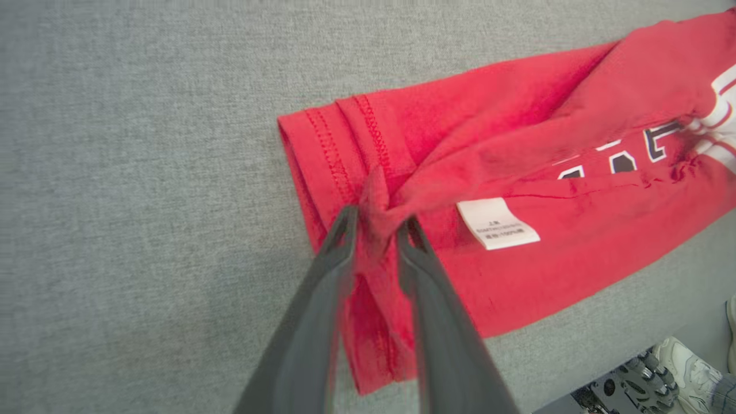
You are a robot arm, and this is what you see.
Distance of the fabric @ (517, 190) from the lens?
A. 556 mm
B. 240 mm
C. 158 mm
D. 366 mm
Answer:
C
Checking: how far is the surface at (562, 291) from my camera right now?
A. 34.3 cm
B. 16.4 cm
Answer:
B
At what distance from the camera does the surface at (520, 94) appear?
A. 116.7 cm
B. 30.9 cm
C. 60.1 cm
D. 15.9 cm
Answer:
D
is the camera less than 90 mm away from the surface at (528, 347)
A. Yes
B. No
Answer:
B
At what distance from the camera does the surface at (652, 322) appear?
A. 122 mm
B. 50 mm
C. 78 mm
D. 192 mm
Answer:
D
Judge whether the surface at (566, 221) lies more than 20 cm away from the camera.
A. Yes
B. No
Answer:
B
